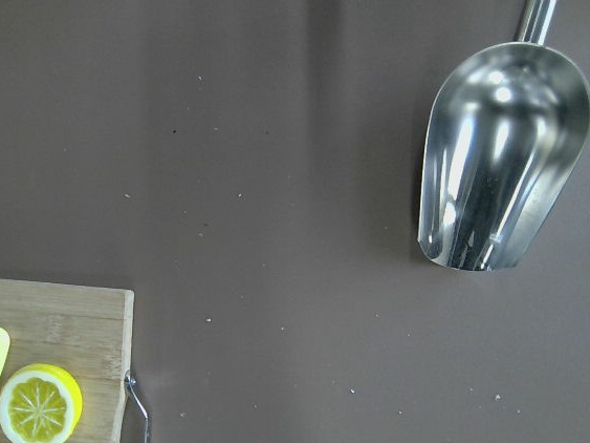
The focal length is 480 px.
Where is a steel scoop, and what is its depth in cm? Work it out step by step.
Location: (510, 114)
Edges: (439, 263), (546, 48)
Size in pixels = √((546 - 439)² + (263 - 48)²) = 240 px
Physical size ≈ 15.0 cm
Depth = focal length · physical size / size in pixels = 480 · 15.0 / 240 = 30.0 cm
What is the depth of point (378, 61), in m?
0.346
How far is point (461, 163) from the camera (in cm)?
32.1
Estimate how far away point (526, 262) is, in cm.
34.3
